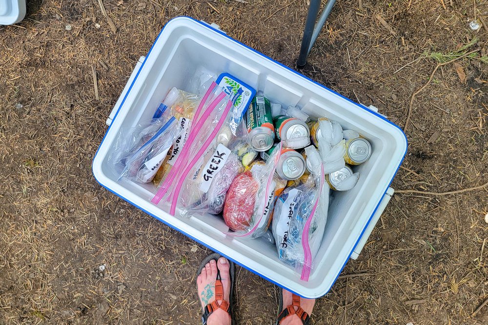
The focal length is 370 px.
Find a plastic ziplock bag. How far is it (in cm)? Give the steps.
Pixel: (302, 219)
Endpoints: (301, 278), (315, 148)
Size in the image = sqrt((315 - 301)**2 + (278 - 148)**2) = 131 px
Physical size ~ 27.4 cm
Depth = focal length * physical size / size in the image = 370 * 27.4 / 131 = 77.4 cm
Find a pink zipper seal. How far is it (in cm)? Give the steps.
Pixel: (184, 149)
Endpoints: (156, 203), (214, 82)
Size in the image = sqrt((214 - 156)**2 + (203 - 82)**2) = 134 px
Physical size ~ 27.6 cm
Depth = focal length * physical size / size in the image = 370 * 27.6 / 134 = 76.2 cm
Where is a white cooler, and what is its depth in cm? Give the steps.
Pixel: (283, 90)
Endpoints: (136, 66), (371, 229)
Size in the image = sqrt((371 - 136)**2 + (229 - 66)**2) = 286 px
Physical size ~ 58.8 cm
Depth = focal length * physical size / size in the image = 370 * 58.8 / 286 = 76.1 cm
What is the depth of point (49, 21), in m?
1.05
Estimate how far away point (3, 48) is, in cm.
105.6
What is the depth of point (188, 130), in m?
0.80
